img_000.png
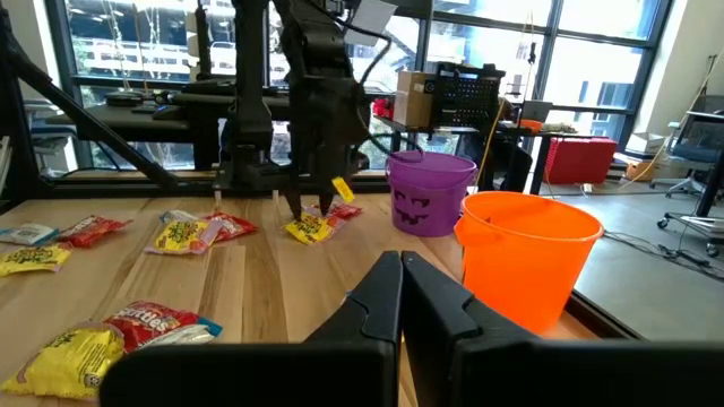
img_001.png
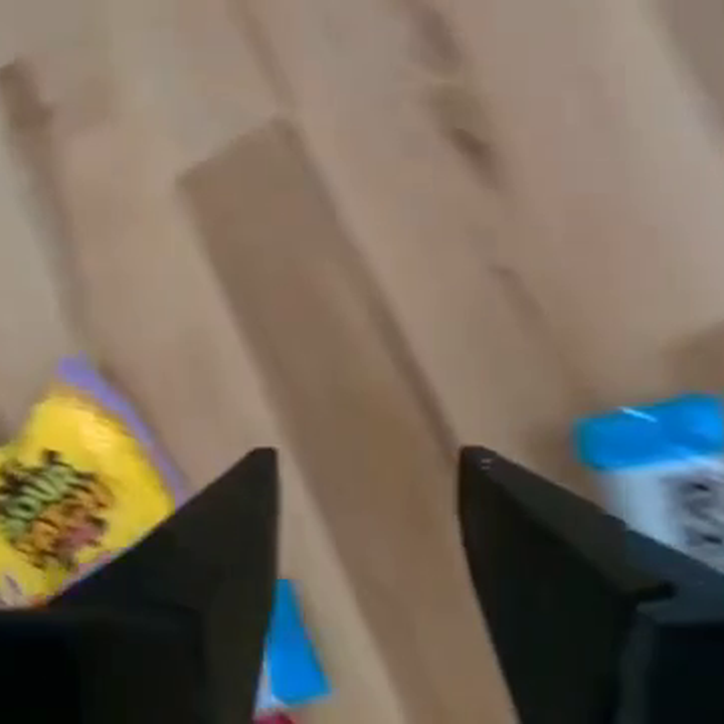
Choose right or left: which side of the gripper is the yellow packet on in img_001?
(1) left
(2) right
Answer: (1)
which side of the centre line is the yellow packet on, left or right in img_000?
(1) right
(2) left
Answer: (2)
